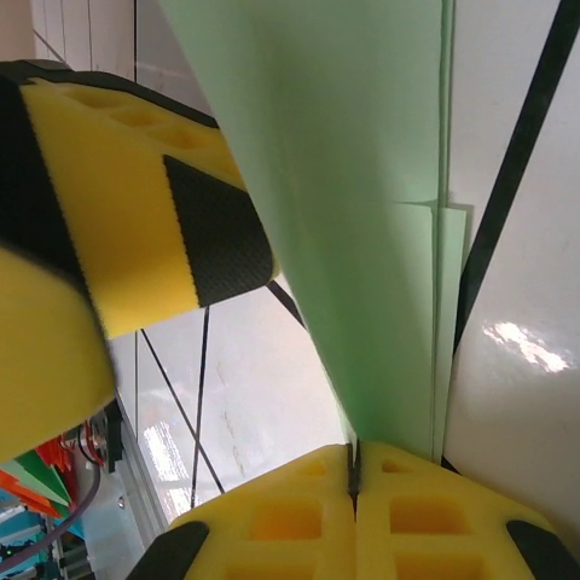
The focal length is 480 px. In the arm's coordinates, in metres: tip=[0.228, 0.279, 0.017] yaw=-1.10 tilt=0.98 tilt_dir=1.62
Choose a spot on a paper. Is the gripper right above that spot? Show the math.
Paper: at (346, 242)
Going straight down, the gripper lands at: (385, 460)
Gap right in the image ≈ -0.002 m
Gap up in the image ≈ 0.045 m
Image right, in the arm's axes = (cos(yaw), sin(yaw)) = (cos(-1.10), sin(-1.10)) = (0.454, -0.891)
Image up, in the arm's axes = (-sin(yaw), cos(yaw)) = (0.891, 0.454)
Move = gap right * image right + gap up * image up = -0.002 * (0.454, -0.891) + 0.045 * (0.891, 0.454) = (0.039, 0.022) m
Target = tip + move = (0.228, 0.279) + (0.039, 0.022) = (0.267, 0.301) m
Length of the move = sqrt(0.039^2 + 0.022^2) = 0.045 m
Lined up (within 0.02 m)? 0.045 >= 0.02, so no
